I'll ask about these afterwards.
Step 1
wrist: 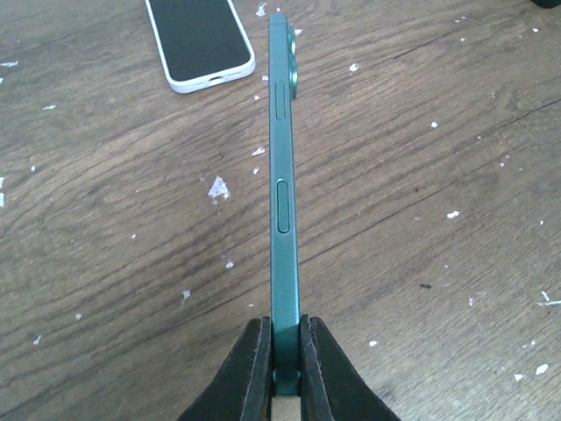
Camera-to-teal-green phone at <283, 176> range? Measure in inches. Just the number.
4.1
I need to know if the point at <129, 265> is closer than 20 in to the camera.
Yes
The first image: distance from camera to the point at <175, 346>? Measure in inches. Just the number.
8.2
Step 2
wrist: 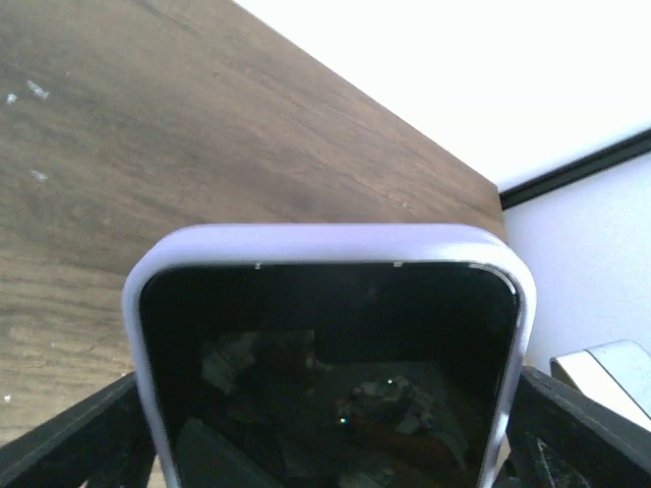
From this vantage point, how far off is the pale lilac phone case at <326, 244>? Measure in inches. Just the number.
2.8
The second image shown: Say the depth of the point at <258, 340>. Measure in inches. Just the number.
3.0
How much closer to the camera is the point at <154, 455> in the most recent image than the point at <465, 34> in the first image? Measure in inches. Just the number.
8.7
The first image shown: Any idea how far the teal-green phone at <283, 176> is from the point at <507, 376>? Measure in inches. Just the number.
7.7
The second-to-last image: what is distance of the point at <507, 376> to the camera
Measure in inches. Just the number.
7.8
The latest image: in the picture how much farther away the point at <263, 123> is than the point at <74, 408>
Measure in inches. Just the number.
14.4
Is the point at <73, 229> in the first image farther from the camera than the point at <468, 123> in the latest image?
No
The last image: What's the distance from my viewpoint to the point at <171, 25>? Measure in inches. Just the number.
15.6
